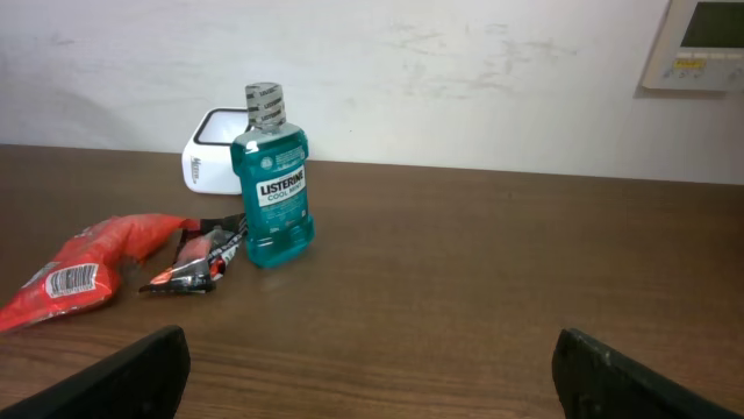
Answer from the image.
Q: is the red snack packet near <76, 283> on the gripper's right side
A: No.
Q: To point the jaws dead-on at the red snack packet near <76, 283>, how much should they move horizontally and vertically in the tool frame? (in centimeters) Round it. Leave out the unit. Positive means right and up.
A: [-23, -10]
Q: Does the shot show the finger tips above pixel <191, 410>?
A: Yes.
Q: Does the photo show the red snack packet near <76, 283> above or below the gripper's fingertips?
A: Above.
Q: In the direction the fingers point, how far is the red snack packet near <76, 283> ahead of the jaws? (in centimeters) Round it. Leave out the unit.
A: 17
